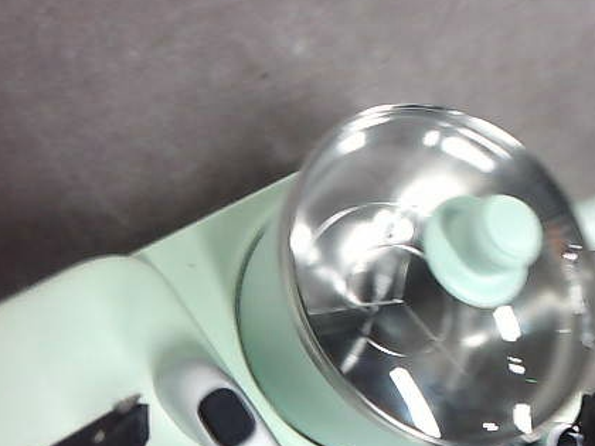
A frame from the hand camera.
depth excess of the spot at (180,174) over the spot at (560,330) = 0.119 m
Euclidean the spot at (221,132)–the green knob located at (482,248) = 0.237 m
